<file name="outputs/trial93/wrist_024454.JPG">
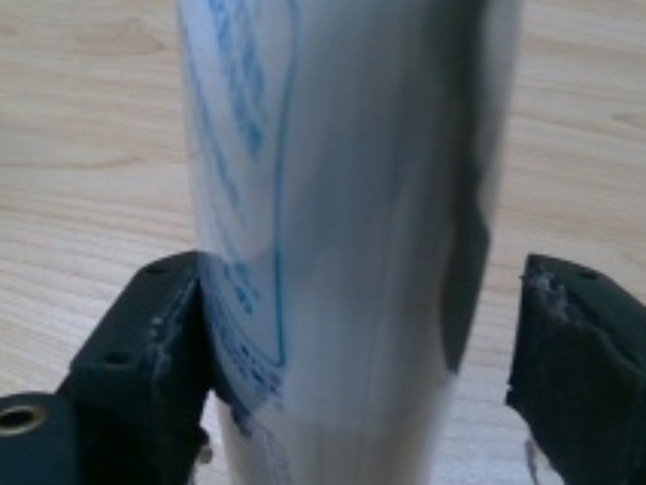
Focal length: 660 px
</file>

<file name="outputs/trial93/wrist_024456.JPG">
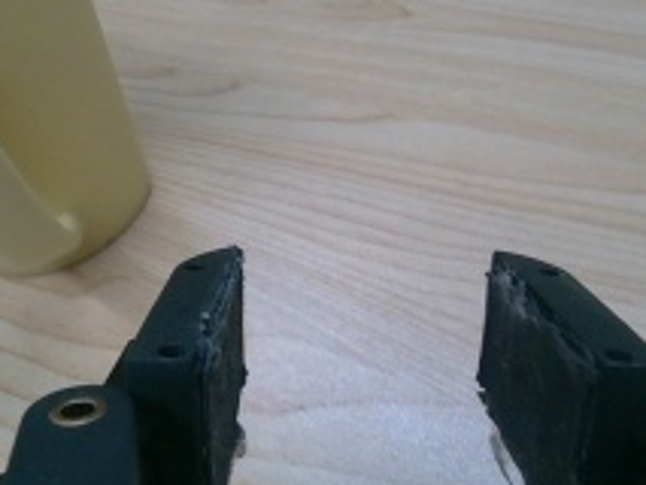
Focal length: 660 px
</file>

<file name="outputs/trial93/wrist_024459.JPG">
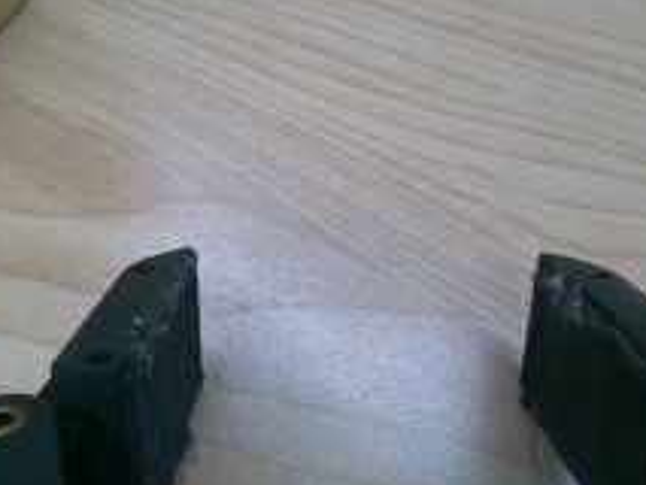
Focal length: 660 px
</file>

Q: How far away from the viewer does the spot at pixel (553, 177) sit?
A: 13 cm
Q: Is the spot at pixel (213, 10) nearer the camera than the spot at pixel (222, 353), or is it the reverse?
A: the spot at pixel (222, 353)
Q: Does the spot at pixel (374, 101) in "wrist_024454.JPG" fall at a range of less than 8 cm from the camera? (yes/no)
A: yes
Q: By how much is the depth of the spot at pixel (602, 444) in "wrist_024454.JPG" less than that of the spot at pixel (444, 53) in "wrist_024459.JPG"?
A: 7 cm
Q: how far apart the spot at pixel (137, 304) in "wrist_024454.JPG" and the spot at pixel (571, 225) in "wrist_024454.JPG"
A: 15 cm
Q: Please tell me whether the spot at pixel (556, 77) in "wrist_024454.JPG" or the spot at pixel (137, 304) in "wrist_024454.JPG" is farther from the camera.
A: the spot at pixel (556, 77) in "wrist_024454.JPG"
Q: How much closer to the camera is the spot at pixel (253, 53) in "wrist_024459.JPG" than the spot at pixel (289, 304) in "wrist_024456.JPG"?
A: 4 cm
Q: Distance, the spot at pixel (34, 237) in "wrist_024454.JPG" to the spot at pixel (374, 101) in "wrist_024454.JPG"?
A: 18 cm
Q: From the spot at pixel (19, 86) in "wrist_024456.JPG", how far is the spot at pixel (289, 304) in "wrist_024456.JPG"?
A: 9 cm
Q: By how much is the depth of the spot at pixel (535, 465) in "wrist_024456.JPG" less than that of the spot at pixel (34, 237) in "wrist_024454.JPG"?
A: 12 cm
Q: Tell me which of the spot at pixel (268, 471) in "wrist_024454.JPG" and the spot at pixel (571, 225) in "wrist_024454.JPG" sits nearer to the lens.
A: the spot at pixel (268, 471) in "wrist_024454.JPG"
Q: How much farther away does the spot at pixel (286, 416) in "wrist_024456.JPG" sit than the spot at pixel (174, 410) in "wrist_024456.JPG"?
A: 9 cm
